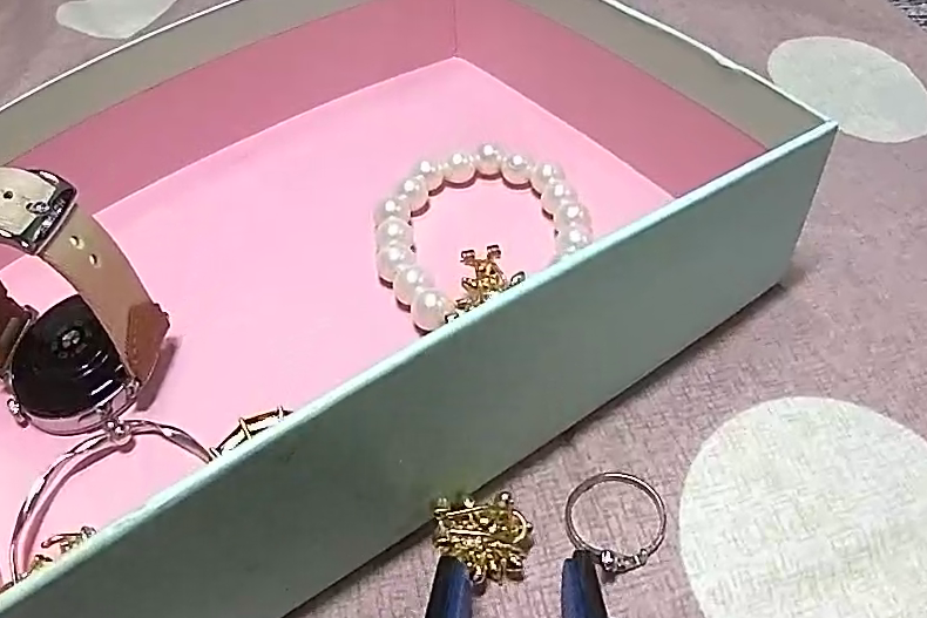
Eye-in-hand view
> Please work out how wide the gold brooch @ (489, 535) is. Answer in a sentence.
The physical width of the gold brooch @ (489, 535) comes out to 1.8 centimeters.
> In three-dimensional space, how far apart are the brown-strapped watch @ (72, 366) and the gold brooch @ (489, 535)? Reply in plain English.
Straight-line distance, the brown-strapped watch @ (72, 366) to the gold brooch @ (489, 535): 10.5 centimeters.
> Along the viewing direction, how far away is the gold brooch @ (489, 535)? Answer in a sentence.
The gold brooch @ (489, 535) lies at roughly 13.0 centimeters from the camera.
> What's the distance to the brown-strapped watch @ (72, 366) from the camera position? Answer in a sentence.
From the lens, the brown-strapped watch @ (72, 366) is about 14.4 centimeters away.
